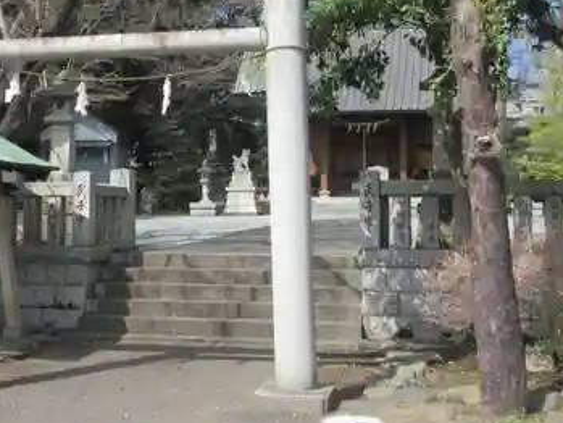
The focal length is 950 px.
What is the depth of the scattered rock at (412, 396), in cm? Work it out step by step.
Edges: (394, 395), (435, 395)
Actual span ≈ 35.5 cm
Apparent span = 435 - 394 = 41 px
Distance = focal length × actual span / apparent span = 950 × 35.5 / 41 = 822.6 cm
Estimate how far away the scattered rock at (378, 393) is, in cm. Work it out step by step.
Edges: (363, 392), (397, 390)
Actual span ≈ 30.7 cm
Apparent span = √((397 - 363)² + (392 - 390)²) = 34 px
Distance = focal length × actual span / apparent span = 950 × 30.7 / 34 = 857.8 cm
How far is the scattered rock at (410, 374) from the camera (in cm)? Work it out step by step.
Edges: (389, 379), (427, 374)
Actual span ≈ 35.3 cm
Apparent span = √((427 - 389)² + (379 - 374)²) = 38 px
Distance = focal length × actual span / apparent span = 950 × 35.3 / 38 = 882.5 cm
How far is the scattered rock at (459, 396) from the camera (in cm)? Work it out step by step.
Edges: (439, 395), (480, 395)
Actual span ≈ 34.9 cm
Apparent span = 480 - 439 = 41 px
Distance = focal length × actual span / apparent span = 950 × 34.9 / 41 = 808.7 cm
